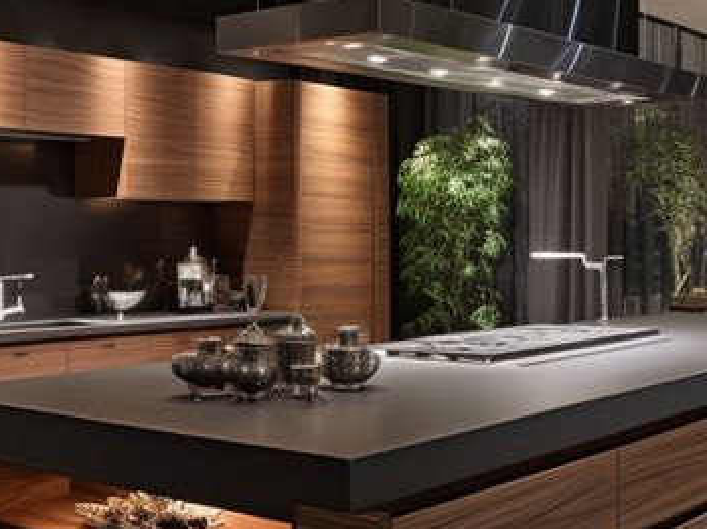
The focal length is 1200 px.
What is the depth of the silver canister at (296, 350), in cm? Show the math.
Edges: (292, 314), (302, 396)
Physical size ≈ 19.6 cm
Apparent size = √((302 - 292)² + (396 - 314)²) = 83 px
Depth = focal length · physical size / apparent size = 1200 · 19.6 / 83 = 283.4 cm
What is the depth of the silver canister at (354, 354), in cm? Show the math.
Edges: (351, 326), (351, 391)
Physical size ≈ 16.1 cm
Apparent size = 391 - 326 = 65 px
Depth = focal length · physical size / apparent size = 1200 · 16.1 / 65 = 297.2 cm
